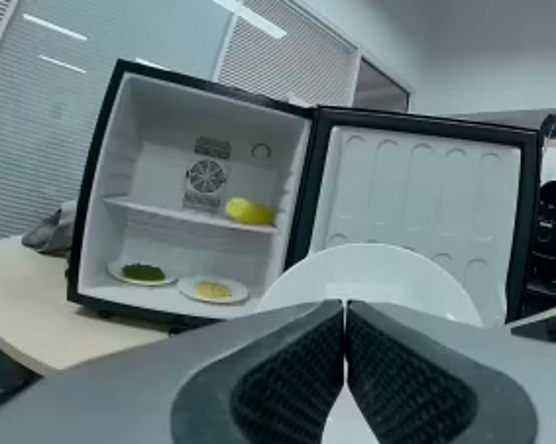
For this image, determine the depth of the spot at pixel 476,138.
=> The depth is 40.4 centimetres.
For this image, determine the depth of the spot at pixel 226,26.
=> The depth is 154.5 centimetres.
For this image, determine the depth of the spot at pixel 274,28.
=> The depth is 171.7 centimetres.
